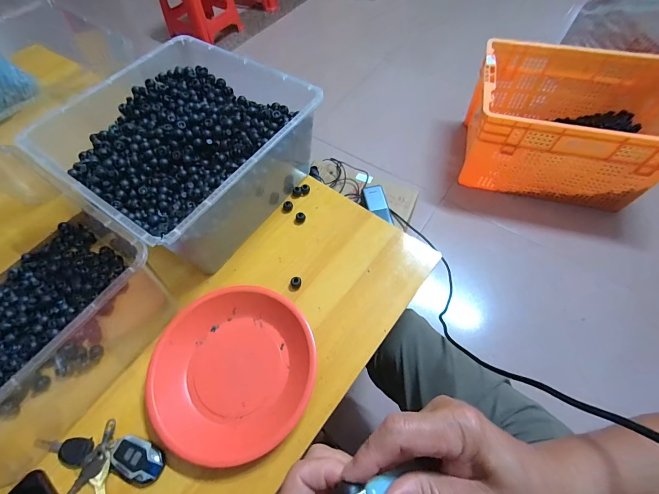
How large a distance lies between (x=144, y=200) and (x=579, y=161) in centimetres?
109.8

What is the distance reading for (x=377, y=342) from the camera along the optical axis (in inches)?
16.27

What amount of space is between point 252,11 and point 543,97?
1553 mm

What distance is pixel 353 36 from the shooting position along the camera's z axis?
1.744 meters

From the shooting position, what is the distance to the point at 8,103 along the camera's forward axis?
639 mm

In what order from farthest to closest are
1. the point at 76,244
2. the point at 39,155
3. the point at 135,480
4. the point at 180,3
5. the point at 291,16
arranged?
the point at 291,16, the point at 180,3, the point at 76,244, the point at 39,155, the point at 135,480

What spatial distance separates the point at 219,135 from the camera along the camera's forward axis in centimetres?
49.8

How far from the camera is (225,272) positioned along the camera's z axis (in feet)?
1.532

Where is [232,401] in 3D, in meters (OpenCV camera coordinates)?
(-0.115, 0.184, 0.386)

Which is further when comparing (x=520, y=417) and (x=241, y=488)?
(x=520, y=417)

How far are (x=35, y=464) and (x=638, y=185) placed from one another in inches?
55.22

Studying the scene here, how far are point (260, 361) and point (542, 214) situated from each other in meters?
1.123

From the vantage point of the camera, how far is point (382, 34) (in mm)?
1742

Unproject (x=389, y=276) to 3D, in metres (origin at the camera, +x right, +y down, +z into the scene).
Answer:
(0.083, 0.042, 0.453)

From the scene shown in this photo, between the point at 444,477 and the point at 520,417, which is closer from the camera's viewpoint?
the point at 444,477

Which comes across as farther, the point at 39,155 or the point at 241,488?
the point at 39,155

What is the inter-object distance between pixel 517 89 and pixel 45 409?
58.78 inches

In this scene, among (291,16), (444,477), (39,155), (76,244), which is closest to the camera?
(444,477)

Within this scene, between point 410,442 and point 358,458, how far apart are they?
0.108 feet

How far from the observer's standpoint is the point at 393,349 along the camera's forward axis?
502mm

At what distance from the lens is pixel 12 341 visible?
0.413 metres

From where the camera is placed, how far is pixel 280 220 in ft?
1.679

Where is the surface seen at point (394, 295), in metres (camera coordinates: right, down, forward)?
(0.087, 0.066, 0.442)
